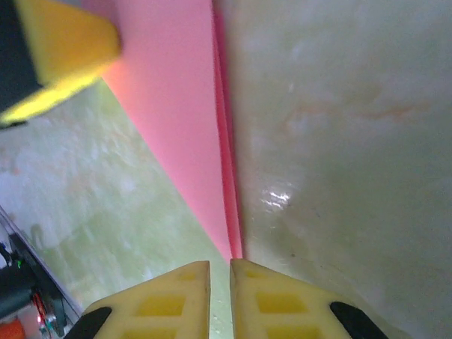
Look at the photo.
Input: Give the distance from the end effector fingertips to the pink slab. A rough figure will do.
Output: 77 mm
